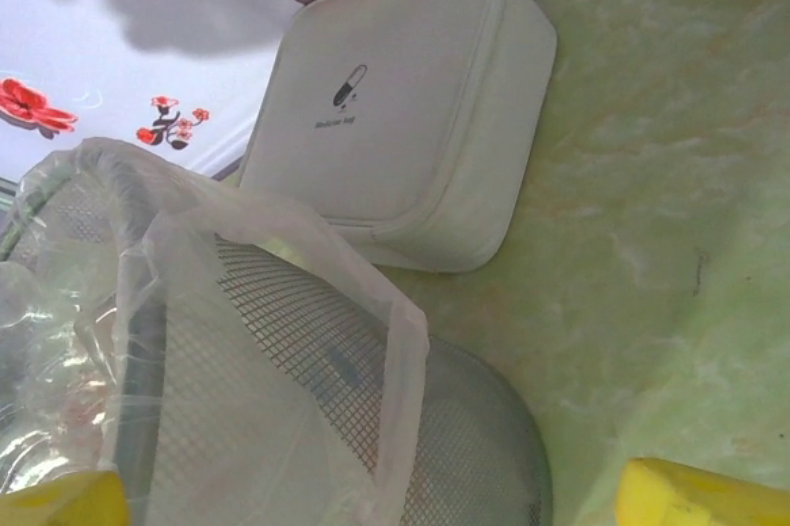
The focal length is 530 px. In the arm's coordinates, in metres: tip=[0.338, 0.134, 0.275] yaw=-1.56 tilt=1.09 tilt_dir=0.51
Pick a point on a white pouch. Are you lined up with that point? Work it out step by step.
White pouch: at (405, 92)
Going straight down, the gripper lands at: (720, 515)
Gap right in the image ≈ -0.099 m
Gap up in the image ≈ 0.283 m
Image right, in the arm's axes = (cos(yaw), sin(yaw)) = (cos(-1.56), sin(-1.56)) = (0.011, -1.000)
Image up, in the arm's axes = (-sin(yaw), cos(yaw)) = (1.000, 0.011)
Move = gap right · image right + gap up · image up = -0.099 · (0.011, -1.000) + 0.283 · (1.000, 0.011) = (0.282, 0.102) m
Goal = tip + move = (0.338, 0.134) + (0.282, 0.102) = (0.620, 0.236) m
Distance to move = √(0.282² + 0.102²) = 0.300 m
Lined up (within 0.02 m)? 0.300 ≥ 0.02, so no
